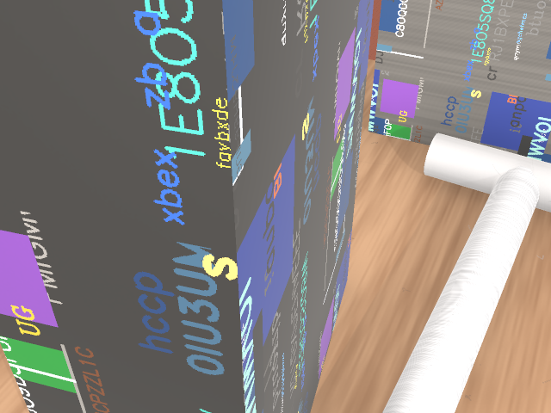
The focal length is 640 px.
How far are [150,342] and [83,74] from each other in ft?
0.204

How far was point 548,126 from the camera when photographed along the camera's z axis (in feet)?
1.265

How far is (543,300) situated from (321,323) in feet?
0.436

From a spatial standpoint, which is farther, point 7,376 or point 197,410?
point 7,376

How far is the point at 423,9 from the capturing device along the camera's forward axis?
1.233 ft

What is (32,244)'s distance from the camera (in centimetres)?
12.7

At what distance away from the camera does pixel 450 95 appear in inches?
15.75

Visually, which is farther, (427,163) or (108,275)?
(427,163)

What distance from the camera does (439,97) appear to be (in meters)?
0.404

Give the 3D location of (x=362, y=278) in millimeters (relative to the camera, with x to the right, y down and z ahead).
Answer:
(45, 37, 331)

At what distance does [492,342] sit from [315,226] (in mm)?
148

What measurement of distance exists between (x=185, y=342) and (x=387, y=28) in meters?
0.306

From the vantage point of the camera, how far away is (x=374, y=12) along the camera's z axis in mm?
2933

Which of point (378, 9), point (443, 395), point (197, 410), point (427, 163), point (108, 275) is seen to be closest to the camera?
point (108, 275)

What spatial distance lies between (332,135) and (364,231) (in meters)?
0.171

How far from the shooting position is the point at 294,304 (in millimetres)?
180

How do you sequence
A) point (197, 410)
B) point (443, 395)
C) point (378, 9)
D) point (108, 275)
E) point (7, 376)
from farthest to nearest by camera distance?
1. point (378, 9)
2. point (7, 376)
3. point (443, 395)
4. point (197, 410)
5. point (108, 275)

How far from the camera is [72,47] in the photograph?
9.5 cm

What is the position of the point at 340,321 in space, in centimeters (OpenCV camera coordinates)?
(3.1, 5.6, 30.9)

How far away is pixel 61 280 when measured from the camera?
13.1 centimetres

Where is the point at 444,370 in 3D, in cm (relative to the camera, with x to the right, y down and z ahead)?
(6.8, 6.6, 25.6)

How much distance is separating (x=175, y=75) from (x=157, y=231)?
0.106 feet
